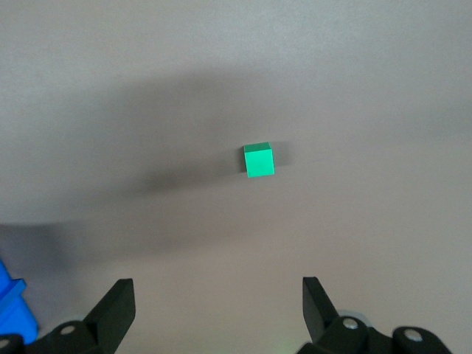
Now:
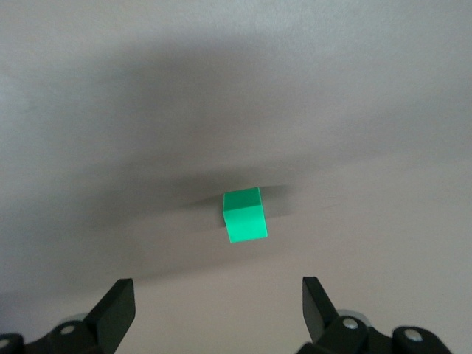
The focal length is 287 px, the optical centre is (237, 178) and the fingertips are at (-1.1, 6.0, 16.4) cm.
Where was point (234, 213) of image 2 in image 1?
[251, 154]
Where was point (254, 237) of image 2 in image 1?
[265, 173]
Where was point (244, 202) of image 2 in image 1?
[258, 148]
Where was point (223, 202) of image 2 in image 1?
[244, 148]
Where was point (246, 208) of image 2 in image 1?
[260, 151]
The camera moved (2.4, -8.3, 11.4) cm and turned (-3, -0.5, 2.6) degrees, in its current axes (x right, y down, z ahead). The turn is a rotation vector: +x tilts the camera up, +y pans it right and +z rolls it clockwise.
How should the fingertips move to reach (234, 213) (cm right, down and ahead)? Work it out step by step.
Match in image 1: (251, 154)
Lens distortion: small
Corrected for the turn = (251, 154) rotated by (3, 0.5, -2.6) degrees = (252, 138)
Parallax in y = 138 - 213 = -75 px
Pixels from centre = 138 - 178 = -40 px
Depth = (focal length * move down - pixels from centre * move ahead) / parallax = (287 * (-8.3) - (-40) * 11.4) / (-75) = (-2382.1 - (-456)) / (-75) = -1926.1 / (-75) = 25.7 cm
Right of the camera = (x - centre x) * depth / focal length = (234 - 237) * 25.7 / 287 = -0.3 cm
Down from the camera = (y - centre y) * depth / focal length = (213 - 178) * 25.7 / 287 = 3.1 cm
Offset = (right, down, depth) - fingertips = (-0.3, 3.1, 25.7) - (-1.1, 6.0, 16.4) = (0.8, -2.9, 9.3) cm
Between the fingers? no
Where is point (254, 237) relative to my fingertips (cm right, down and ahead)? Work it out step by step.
Match in image 1: (265, 173)
Lens distortion: small
Corrected for the turn = (265, 173) rotated by (3, 0.5, -2.6) degrees = (267, 157)
Parallax in y = 157 - 237 = -80 px
Pixels from centre = 157 - 178 = -21 px
Depth = (focal length * move down - pixels from centre * move ahead) / parallax = (287 * (-8.3) - (-21) * 11.4) / (-80) = (-2382.1 - (-239.4)) / (-80) = -2142.7 / (-80) = 26.8 cm
Right of the camera = (x - centre x) * depth / focal length = (254 - 237) * 26.8 / 287 = 1.6 cm
Down from the camera = (y - centre y) * depth / focal length = (237 - 178) * 26.8 / 287 = 5.5 cm
Offset = (right, down, depth) - fingertips = (1.6, 5.5, 26.8) - (-1.1, 6.0, 16.4) = (2.7, -0.5, 10.4) cm
Between the fingers? no
